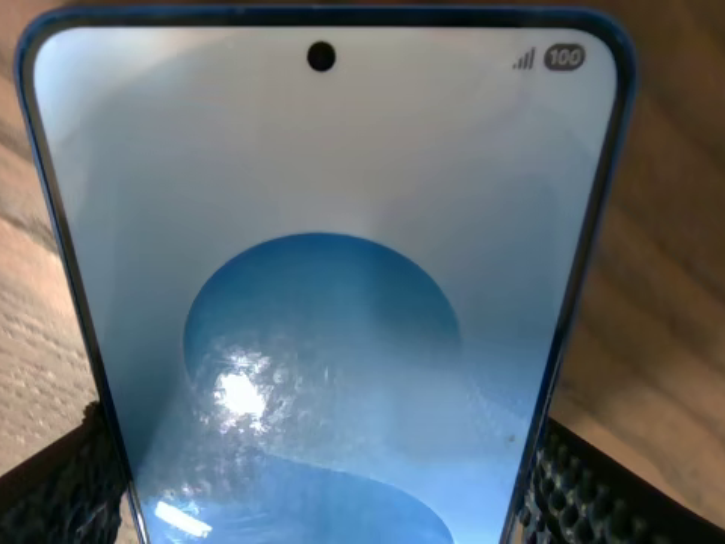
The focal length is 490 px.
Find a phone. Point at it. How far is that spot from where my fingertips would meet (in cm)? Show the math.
Where the fingertips would meet: pixel (320, 446), depth ≈ 9.5 cm
Phone: pixel (323, 166), depth ≈ 6.3 cm
Forward = object depth − fingertip depth = 6.3 − 9.5 = -3.2 cm
Right of the fingertips ≈ 0.1 cm
Down from the fingertips ≈ -4.7 cm
Total distance = √(forward² + right² + down²) = √((-3.2)² + 0.1² + (-4.7)²) = 5.7 cm
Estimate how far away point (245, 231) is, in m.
0.07
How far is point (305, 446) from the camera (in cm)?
8.4
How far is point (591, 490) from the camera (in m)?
0.07
